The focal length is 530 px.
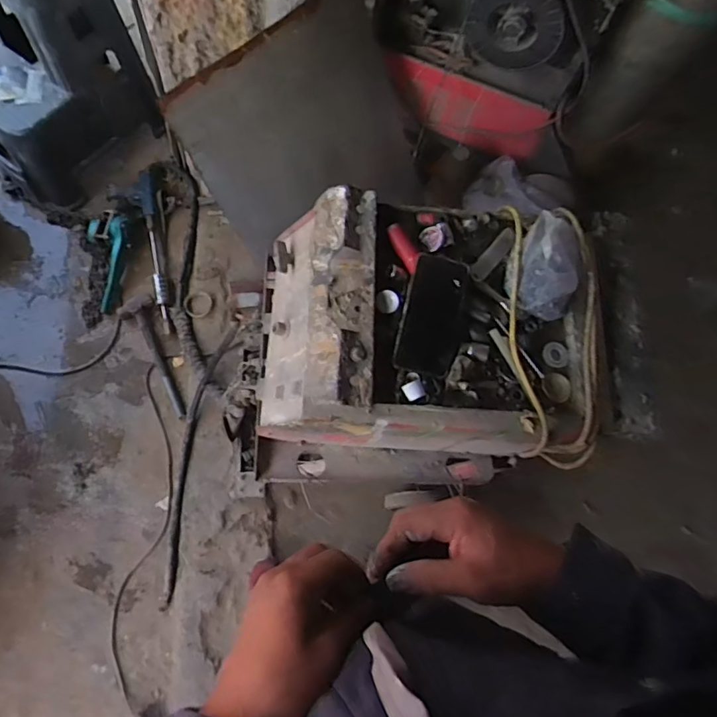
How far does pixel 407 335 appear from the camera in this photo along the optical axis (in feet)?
2.39

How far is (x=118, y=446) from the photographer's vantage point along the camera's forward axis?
147.0 centimetres

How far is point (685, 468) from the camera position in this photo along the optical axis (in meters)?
1.56

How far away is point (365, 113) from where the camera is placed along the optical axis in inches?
48.81

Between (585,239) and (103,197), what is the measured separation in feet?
4.83

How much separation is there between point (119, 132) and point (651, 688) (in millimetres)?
1907

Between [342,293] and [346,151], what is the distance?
59.4 cm

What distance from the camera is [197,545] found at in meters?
1.41

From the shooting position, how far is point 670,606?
42.8 centimetres

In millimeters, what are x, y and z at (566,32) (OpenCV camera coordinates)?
(511, -808, 1321)

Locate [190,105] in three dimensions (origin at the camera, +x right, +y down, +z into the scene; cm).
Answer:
(-38.9, -58.6, 116.2)

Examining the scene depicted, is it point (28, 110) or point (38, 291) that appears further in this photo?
point (38, 291)

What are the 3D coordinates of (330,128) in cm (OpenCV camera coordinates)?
(-6.6, -53.0, 118.7)

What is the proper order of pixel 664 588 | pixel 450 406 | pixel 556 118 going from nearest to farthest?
pixel 664 588 → pixel 450 406 → pixel 556 118

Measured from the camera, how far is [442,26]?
5.109 feet

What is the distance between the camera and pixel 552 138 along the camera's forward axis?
157.1 cm

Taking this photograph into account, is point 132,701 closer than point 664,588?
No

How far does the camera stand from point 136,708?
1320 millimetres

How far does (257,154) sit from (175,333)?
0.60 metres

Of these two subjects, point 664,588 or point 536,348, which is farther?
point 536,348

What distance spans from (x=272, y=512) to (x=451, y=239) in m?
0.98

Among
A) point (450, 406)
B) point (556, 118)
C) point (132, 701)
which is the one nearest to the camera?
point (450, 406)

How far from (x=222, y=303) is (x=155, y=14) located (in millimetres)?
775
